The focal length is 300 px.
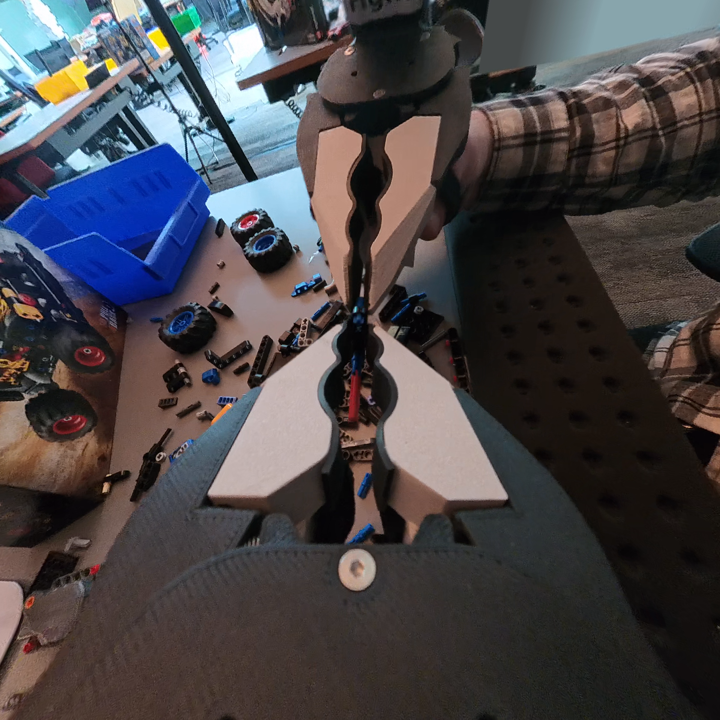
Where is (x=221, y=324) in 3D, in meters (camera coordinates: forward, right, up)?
(0.341, -0.157, 0.040)

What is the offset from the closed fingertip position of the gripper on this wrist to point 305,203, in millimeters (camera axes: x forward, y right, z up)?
(280, -78, 208)

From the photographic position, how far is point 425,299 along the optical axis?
0.275 meters

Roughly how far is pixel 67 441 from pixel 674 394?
1.547 ft

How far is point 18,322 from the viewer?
0.863 ft

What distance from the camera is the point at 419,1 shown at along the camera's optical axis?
151mm

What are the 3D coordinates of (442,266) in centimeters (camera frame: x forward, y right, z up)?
(29.1, 7.9, 9.0)

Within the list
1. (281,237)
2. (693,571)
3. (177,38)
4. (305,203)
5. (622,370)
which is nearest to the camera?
(693,571)

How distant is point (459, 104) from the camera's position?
0.474ft

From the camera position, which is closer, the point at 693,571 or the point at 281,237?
the point at 693,571

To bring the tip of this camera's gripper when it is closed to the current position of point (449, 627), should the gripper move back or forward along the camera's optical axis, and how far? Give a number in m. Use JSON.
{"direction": "back", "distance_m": 0.108}

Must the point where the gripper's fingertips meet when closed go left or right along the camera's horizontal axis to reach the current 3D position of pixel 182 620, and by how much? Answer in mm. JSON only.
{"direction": "left", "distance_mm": 26}

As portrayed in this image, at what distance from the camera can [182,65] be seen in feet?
3.438

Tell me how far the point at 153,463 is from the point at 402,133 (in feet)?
0.982

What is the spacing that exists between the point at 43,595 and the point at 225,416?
0.838 feet

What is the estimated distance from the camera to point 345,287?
0.137 metres

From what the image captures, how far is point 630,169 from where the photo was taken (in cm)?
22.4

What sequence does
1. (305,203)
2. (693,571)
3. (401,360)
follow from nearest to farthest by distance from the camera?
(401,360) < (693,571) < (305,203)

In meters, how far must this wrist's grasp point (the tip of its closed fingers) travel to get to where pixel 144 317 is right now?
0.373

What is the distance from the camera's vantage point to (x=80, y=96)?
178.9 cm

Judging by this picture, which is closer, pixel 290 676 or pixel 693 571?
pixel 290 676

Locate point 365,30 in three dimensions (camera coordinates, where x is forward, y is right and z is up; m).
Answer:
(0.166, 0.003, 0.181)

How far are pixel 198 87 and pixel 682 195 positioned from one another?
1466mm

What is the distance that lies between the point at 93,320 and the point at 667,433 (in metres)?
0.509

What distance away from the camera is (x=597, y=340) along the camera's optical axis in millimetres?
191

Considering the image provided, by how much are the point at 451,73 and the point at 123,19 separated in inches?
129.13
